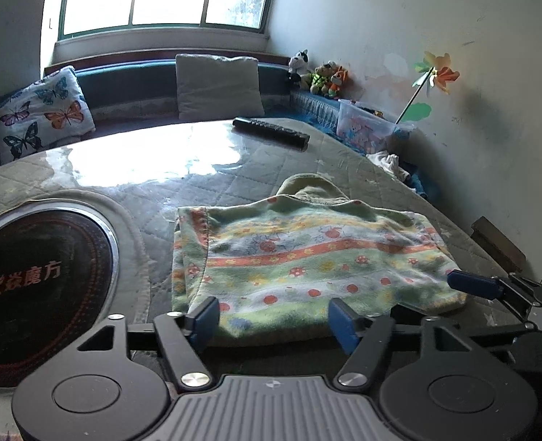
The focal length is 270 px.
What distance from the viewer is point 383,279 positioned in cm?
22.5

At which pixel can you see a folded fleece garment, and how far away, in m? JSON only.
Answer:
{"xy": [309, 257], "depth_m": 0.237}

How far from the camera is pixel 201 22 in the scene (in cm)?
206.0

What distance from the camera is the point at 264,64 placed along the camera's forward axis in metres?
1.914

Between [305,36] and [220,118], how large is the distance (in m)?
1.188

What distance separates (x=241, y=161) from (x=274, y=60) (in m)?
2.213

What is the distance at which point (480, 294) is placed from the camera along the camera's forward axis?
189 mm

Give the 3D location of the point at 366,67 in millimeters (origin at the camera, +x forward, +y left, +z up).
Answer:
(1599, -668, 1089)

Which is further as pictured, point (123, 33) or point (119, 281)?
point (123, 33)

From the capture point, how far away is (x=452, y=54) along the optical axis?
1.058 meters

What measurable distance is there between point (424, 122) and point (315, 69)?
98.9cm

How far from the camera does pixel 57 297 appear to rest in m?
0.176

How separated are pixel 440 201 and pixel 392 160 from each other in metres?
0.471

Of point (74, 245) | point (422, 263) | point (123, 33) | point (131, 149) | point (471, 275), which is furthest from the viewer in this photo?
point (123, 33)

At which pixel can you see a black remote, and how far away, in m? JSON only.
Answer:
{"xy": [270, 131], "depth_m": 0.546}

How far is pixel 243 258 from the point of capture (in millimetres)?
230

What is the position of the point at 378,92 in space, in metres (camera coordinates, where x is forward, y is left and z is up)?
(1.583, -0.726, 0.884)

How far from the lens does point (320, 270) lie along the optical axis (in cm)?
22.6

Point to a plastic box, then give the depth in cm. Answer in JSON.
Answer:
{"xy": [366, 127], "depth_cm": 143.9}

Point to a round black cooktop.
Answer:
(37, 272)

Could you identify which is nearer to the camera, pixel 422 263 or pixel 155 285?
pixel 155 285
